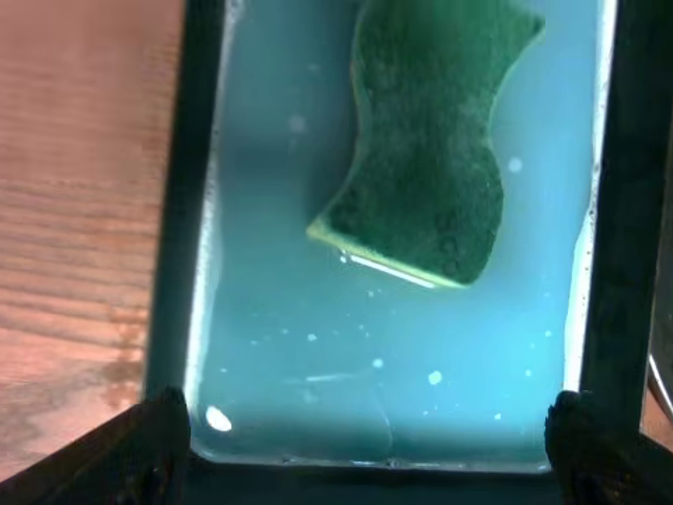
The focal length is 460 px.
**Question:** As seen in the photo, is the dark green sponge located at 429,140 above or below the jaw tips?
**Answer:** above

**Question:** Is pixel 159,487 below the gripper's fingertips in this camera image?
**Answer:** yes

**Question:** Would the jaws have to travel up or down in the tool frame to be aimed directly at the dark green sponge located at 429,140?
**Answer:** up

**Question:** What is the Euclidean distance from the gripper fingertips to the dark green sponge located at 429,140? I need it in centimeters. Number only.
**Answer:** 11.4

